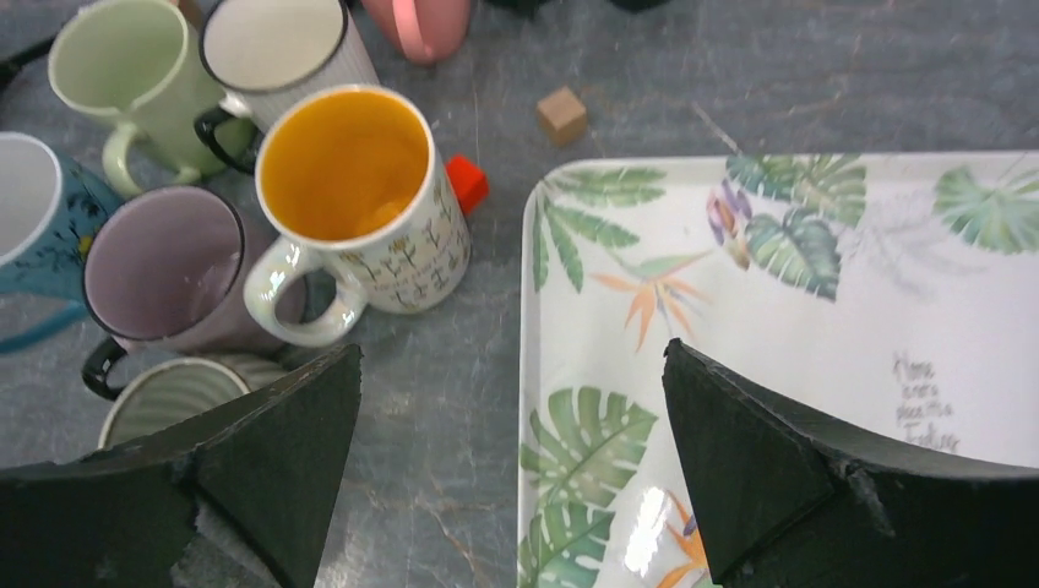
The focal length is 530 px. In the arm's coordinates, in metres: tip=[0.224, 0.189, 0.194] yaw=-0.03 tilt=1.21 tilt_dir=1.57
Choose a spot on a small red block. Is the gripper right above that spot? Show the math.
Small red block: pixel (467, 178)
Where the gripper would land: (536, 417)
Error right in the picture: about -0.043 m
Error up in the picture: about 0.153 m
Picture right, in the arm's axes = (cos(yaw), sin(yaw)) = (cos(-0.03), sin(-0.03)) = (1.000, -0.030)
Picture up, in the arm's axes = (-sin(yaw), cos(yaw)) = (0.030, 1.000)
Move = error right * picture right + error up * picture up = -0.043 * (1.000, -0.030) + 0.153 * (0.030, 1.000) = (-0.038, 0.154) m
New position = tip + move = (0.224, 0.189) + (-0.038, 0.154) = (0.186, 0.343) m
Length of the move = sqrt((-0.038)^2 + 0.154^2) = 0.159 m
Lined up (within 0.02 m)? 0.159 >= 0.02, so no
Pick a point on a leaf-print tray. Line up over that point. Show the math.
Leaf-print tray: pixel (838, 268)
Where the gripper would land: (536, 417)
Error right in the picture: about 0.192 m
Error up in the picture: about 0.091 m
Picture right, in the arm's axes = (cos(yaw), sin(yaw)) = (cos(-0.03), sin(-0.03)) = (1.000, -0.030)
Picture up, in the arm's axes = (-sin(yaw), cos(yaw)) = (0.030, 1.000)
Move = error right * picture right + error up * picture up = 0.192 * (1.000, -0.030) + 0.091 * (0.030, 1.000) = (0.195, 0.085) m
New position = tip + move = (0.224, 0.189) + (0.195, 0.085) = (0.419, 0.274) m
Length of the move = sqrt(0.195^2 + 0.085^2) = 0.213 m
Already lined up (within 0.02 m)? 0.213 >= 0.02, so no
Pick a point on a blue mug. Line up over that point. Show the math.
Blue mug: pixel (59, 202)
Where the gripper would land: (536, 417)
Error right in the picture: about -0.243 m
Error up in the picture: about 0.100 m
Picture right, in the arm's axes = (cos(yaw), sin(yaw)) = (cos(-0.03), sin(-0.03)) = (1.000, -0.030)
Picture up, in the arm's axes = (-sin(yaw), cos(yaw)) = (0.030, 1.000)
Move = error right * picture right + error up * picture up = -0.243 * (1.000, -0.030) + 0.100 * (0.030, 1.000) = (-0.240, 0.107) m
New position = tip + move = (0.224, 0.189) + (-0.240, 0.107) = (-0.016, 0.296) m
Length of the move = sqrt((-0.240)^2 + 0.107^2) = 0.263 m
Already lined up (within 0.02 m)? 0.263 >= 0.02, so no
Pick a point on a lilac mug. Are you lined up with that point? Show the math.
Lilac mug: pixel (178, 248)
Where the gripper would land: (536, 417)
Error right in the picture: about -0.219 m
Error up in the picture: about 0.099 m
Picture right, in the arm's axes = (cos(yaw), sin(yaw)) = (cos(-0.03), sin(-0.03)) = (1.000, -0.030)
Picture up, in the arm's axes = (-sin(yaw), cos(yaw)) = (0.030, 1.000)
Move = error right * picture right + error up * picture up = -0.219 * (1.000, -0.030) + 0.099 * (0.030, 1.000) = (-0.216, 0.106) m
New position = tip + move = (0.224, 0.189) + (-0.216, 0.106) = (0.008, 0.295) m
Length of the move = sqrt((-0.216)^2 + 0.106^2) = 0.241 m
Lined up (within 0.02 m)? 0.241 >= 0.02, so no
